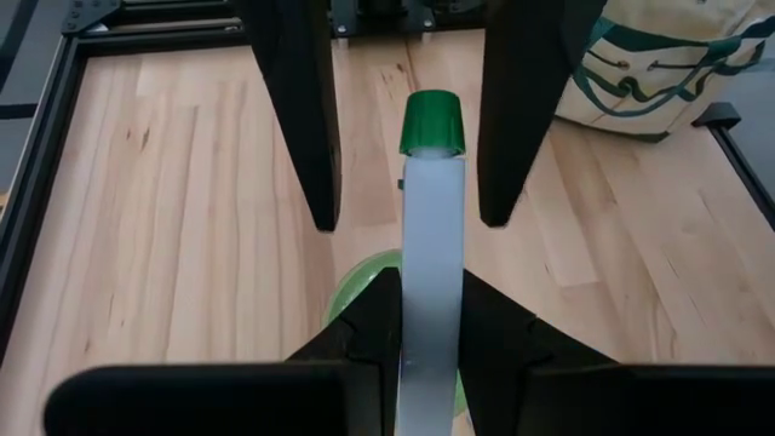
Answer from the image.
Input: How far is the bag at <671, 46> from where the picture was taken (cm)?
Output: 32
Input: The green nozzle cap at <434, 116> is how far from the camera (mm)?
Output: 88
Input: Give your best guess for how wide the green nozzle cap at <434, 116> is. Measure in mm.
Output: 13
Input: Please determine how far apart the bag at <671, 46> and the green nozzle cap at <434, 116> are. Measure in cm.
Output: 35
